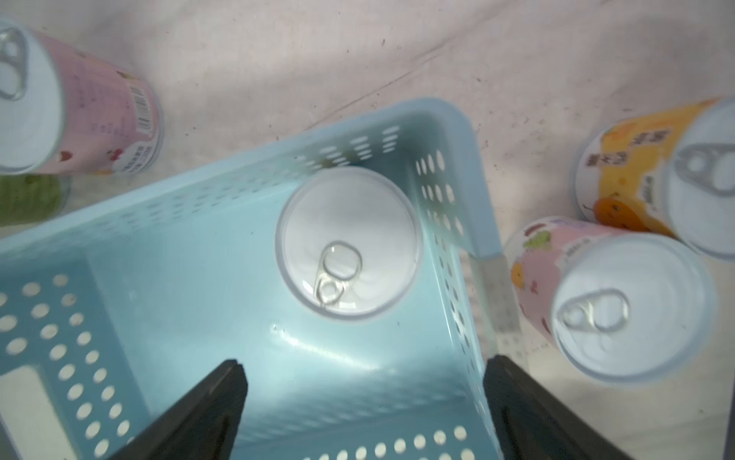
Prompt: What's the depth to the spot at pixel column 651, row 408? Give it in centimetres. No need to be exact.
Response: 20 centimetres

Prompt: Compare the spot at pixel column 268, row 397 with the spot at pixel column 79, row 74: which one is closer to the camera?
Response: the spot at pixel column 79, row 74

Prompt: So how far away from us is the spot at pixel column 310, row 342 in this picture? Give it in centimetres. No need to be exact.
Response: 21 centimetres

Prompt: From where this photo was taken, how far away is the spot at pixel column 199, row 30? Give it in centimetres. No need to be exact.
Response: 18 centimetres

